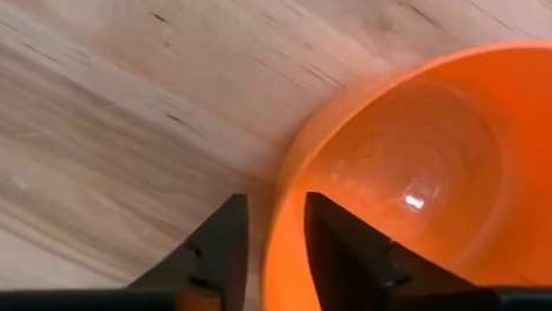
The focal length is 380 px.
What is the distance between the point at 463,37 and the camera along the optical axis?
0.448 feet

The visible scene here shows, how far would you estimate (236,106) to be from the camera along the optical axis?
0.130 metres

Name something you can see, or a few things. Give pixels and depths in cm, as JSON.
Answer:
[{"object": "orange bowl", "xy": [424, 178], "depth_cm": 14.2}]

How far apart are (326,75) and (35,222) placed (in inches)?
4.67

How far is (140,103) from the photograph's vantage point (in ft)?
0.406

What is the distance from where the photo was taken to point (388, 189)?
14.1 centimetres

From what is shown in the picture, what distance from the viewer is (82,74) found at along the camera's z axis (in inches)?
4.60

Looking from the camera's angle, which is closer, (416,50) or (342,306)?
(342,306)

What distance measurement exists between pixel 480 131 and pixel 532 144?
1.7cm

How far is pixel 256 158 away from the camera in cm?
13.8

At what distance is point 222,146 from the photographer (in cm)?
13.4

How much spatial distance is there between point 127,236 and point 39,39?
0.076 metres

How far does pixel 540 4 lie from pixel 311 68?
3.34 inches

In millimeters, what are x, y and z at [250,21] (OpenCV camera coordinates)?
(-9, -44, 121)

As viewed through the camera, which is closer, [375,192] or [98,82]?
[98,82]

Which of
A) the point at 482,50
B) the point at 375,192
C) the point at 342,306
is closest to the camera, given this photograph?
the point at 342,306

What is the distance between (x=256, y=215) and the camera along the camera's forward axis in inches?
5.74

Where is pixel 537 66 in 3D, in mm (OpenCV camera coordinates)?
(78, -27, 118)
